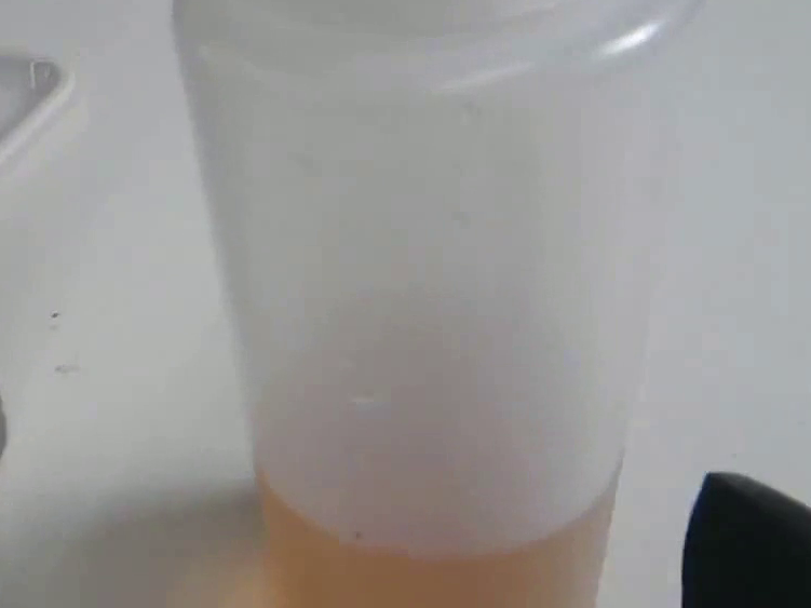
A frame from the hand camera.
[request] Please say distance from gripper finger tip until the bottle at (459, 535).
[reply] approx. 48 mm
